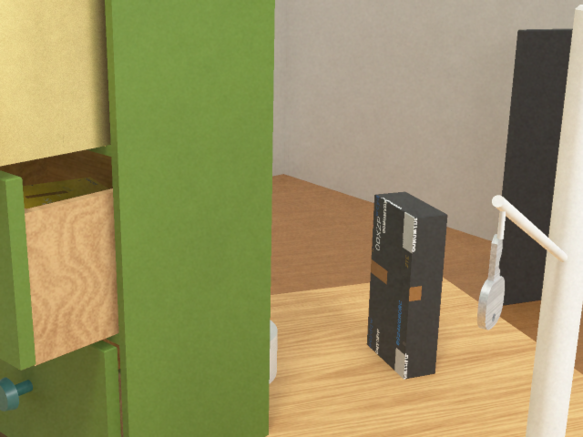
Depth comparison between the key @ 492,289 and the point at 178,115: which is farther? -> the point at 178,115
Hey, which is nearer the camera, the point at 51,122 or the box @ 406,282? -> the point at 51,122
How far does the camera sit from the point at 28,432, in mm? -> 757 mm
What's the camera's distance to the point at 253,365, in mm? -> 774 mm
